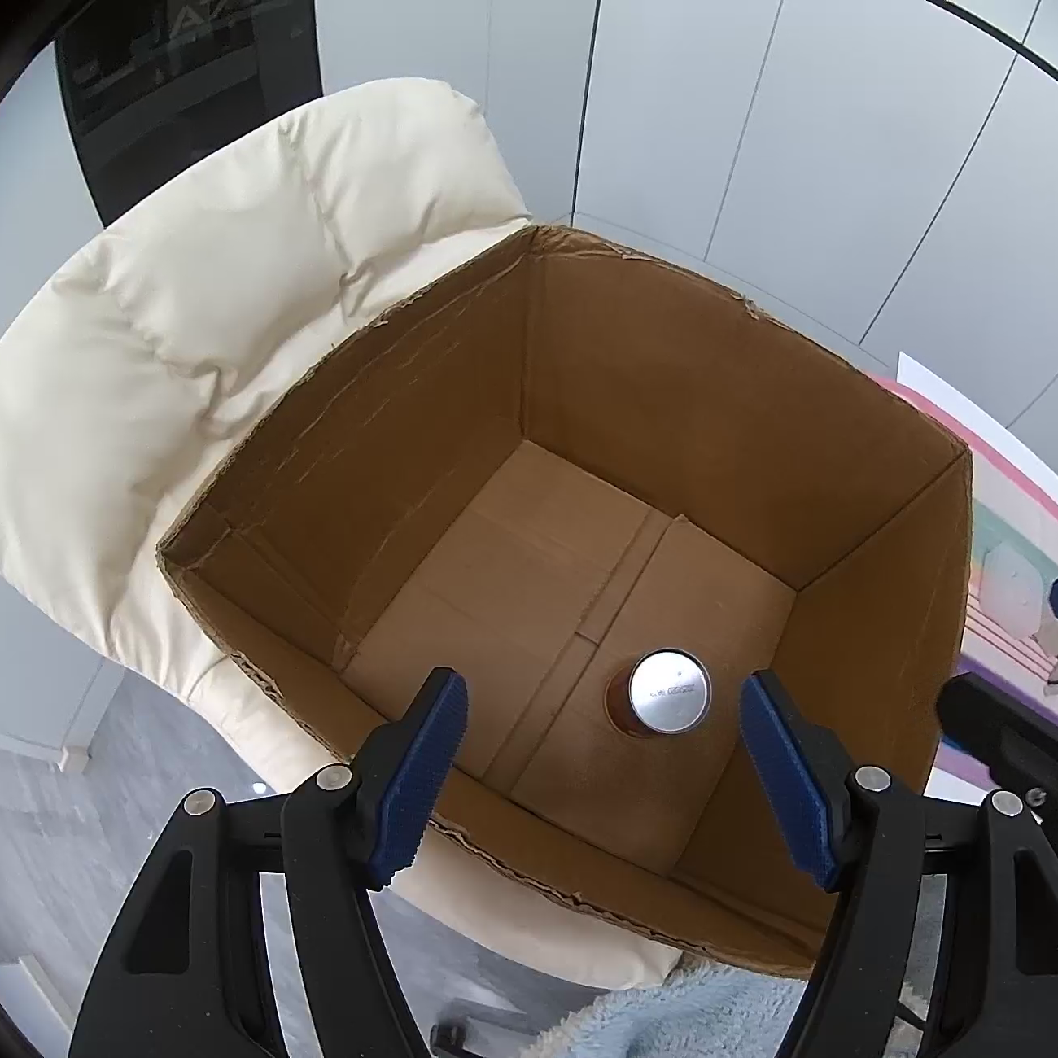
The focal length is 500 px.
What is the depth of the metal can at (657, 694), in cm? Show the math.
Physical size: about 5.4 cm
Edge pixels: (654, 651), (661, 735)
Size in pixels = sqrt((661 - 654)^2 + (735 - 651)^2) = 84 px
Distance = focal length * physical size / size in pixels = 500 * 5.4 / 84 = 32.1 cm
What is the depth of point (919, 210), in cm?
74.1
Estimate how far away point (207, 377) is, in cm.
24.8
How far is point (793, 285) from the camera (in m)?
1.10
